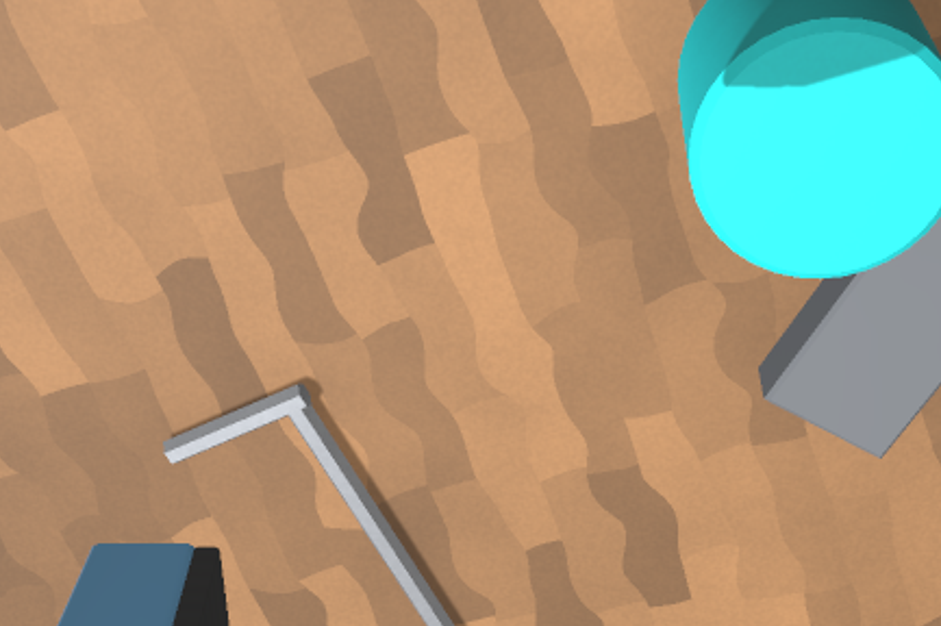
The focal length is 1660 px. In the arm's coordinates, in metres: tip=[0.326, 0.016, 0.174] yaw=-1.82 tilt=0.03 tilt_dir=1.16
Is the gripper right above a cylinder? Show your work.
Cylinder: pixel (818, 116)
Going straight down, the gripper lands at: (625, 85)
Gap right in the image ≈ 0.022 m
Gap up in the image ≈ 0.007 m
Image right, in the arm's axes = (cos(yaw), sin(yaw)) = (cos(-1.82), sin(-1.82)) = (-0.247, -0.969)
Image up, in the arm's axes = (-sin(yaw), cos(yaw)) = (0.969, -0.247)
Move = gap right × image right + gap up × image up = 0.022 × (-0.247, -0.969) + 0.007 × (0.969, -0.247) = (0.001, -0.023) m
Goal = tip + move = (0.326, 0.016) + (0.001, -0.023) = (0.327, -0.007) m
Distance to move = √(0.001² + (-0.023)²) = 0.023 m
Lined up (within 0.02 m)? 0.023 ≥ 0.02, so no
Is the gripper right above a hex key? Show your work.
Hex key: pixel (355, 501)
Going straight down, the gripper lands at: (625, 85)
Gap right in the image ≈ -0.041 m
Gap up in the image ≈ -0.067 m
Image right, in the arm's axes = (cos(yaw), sin(yaw)) = (cos(-1.82), sin(-1.82)) = (-0.247, -0.969)
Image up, in the arm's axes = (-sin(yaw), cos(yaw)) = (0.969, -0.247)
Move = gap right × image right + gap up × image up = -0.041 × (-0.247, -0.969) + (-0.067) × (0.969, -0.247) = (-0.055, 0.056) m
Goal = tip + move = (0.326, 0.016) + (-0.055, 0.056) = (0.271, 0.072) m
Distance to move = √((-0.055)² + 0.056²) = 0.078 m
Lined up (within 0.02 m)? 0.078 ≥ 0.02, so no
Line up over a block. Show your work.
Block: pixel (937, 288)
Going straight down, the gripper lands at: (625, 85)
Gap right in the image ≈ 0.045 m
Gap up in the image ≈ -0.026 m
Image right, in the arm's axes = (cos(yaw), sin(yaw)) = (cos(-1.82), sin(-1.82)) = (-0.247, -0.969)
Image up, in the arm's axes = (-sin(yaw), cos(yaw)) = (0.969, -0.247)
Move = gap right × image right + gap up × image up = 0.045 × (-0.247, -0.969) + (-0.026) × (0.969, -0.247) = (-0.036, -0.037) m
Goal = tip + move = (0.326, 0.016) + (-0.036, -0.037) = (0.290, -0.021) m
Distance to move = √((-0.036)² + (-0.037)²) = 0.052 m
Lined up already (within 0.02 m)? 0.052 ≥ 0.02, so no
